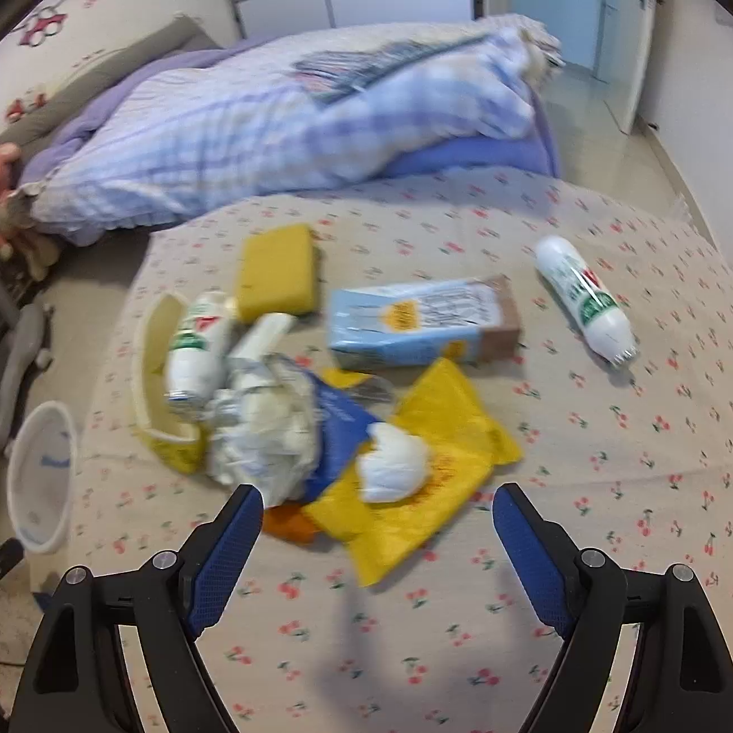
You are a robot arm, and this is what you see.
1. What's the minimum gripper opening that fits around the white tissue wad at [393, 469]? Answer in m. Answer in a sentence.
A gripper closing on the white tissue wad at [393, 469] needs an opening of about 0.037 m.
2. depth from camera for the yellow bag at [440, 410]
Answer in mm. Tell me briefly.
The depth of the yellow bag at [440, 410] is 200 mm.
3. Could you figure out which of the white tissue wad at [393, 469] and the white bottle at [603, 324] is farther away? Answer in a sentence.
Out of the white tissue wad at [393, 469] and the white bottle at [603, 324], the one further from the camera is the white bottle.
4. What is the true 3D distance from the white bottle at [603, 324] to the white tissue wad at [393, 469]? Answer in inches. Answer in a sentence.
Taking depth into account, the white bottle at [603, 324] and the white tissue wad at [393, 469] are 6.8 in apart.
